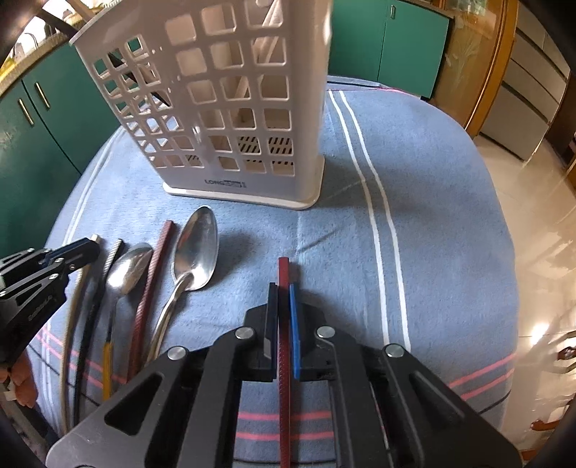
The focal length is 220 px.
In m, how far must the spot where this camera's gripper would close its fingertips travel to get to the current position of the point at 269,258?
0.027

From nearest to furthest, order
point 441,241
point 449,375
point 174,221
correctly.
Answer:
point 449,375, point 441,241, point 174,221

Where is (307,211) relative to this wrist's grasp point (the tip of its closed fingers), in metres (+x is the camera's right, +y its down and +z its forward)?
(0.015, -0.053, 0.028)

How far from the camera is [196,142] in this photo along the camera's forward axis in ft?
0.381

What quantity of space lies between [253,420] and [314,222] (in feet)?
0.443

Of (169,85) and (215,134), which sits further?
(215,134)

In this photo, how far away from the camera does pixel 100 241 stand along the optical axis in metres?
0.156

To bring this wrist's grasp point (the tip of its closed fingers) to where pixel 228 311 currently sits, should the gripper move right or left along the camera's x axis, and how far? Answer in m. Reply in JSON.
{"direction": "left", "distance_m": 0.035}

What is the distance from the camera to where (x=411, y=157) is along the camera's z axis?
17.7 cm

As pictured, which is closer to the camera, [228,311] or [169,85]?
[169,85]

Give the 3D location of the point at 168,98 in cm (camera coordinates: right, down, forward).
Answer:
(-6.1, -7.1, 8.8)

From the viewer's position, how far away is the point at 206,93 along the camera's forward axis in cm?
8.9

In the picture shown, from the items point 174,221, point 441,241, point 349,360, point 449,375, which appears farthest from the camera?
point 174,221

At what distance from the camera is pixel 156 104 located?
0.306ft

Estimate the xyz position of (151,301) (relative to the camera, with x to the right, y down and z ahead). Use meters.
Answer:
(-0.094, 0.047, 0.130)

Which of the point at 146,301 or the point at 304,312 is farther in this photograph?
the point at 146,301

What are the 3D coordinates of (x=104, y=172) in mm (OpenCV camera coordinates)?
(-228, -78, 203)

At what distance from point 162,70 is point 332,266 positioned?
0.481ft

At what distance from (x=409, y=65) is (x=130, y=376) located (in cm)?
181.4

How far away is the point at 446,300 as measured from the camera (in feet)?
0.385

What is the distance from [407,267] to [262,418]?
131mm

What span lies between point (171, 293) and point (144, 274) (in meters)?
0.030

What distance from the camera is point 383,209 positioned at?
15.3 cm

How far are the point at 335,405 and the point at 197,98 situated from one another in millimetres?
139

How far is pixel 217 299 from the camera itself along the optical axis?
13.1cm

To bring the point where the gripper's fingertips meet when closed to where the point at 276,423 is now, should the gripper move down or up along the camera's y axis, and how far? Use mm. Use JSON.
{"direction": "down", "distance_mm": 71}

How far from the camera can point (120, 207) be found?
0.174 m
